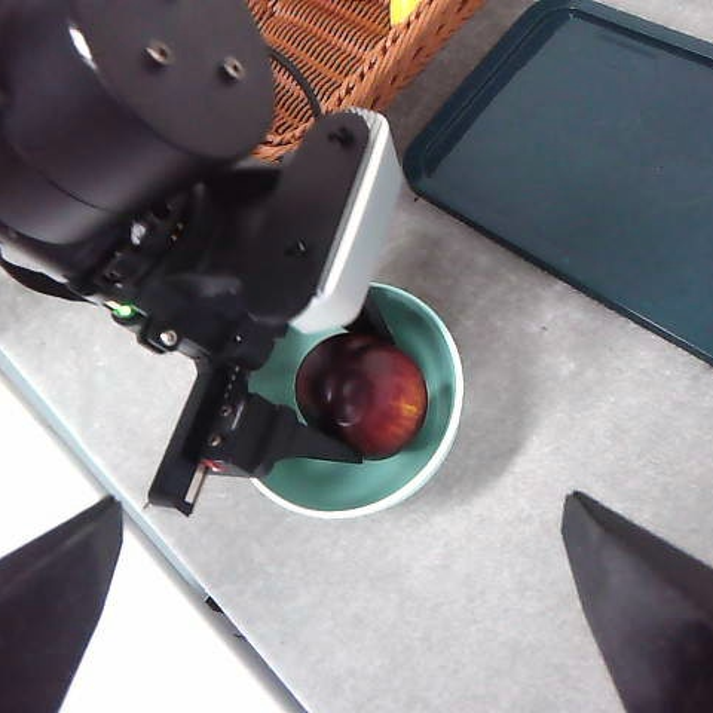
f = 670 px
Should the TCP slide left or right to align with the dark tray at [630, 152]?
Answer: In the photo, the dark tray is found to the right of the gripper.
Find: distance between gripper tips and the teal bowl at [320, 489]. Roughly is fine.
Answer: The distance separating the teal bowl from the fingertips is 207 mm.
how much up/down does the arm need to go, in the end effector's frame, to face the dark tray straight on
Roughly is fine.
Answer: Looking through the wrist camera, the vertical separation between the gripper's forward line and the dark tray is 41 mm up.
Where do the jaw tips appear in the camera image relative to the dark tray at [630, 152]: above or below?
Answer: In the camera image, the jaw tips are below the dark tray at [630, 152].
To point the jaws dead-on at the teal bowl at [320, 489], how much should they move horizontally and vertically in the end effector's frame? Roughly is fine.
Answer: The alignment correction needed for the teal bowl at [320, 489] in the gripper's frame is 12 mm left and 107 mm down.
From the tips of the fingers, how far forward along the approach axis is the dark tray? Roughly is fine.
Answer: The dark tray lies ahead of the gripper tips, along the gripper axis, by 290 mm.
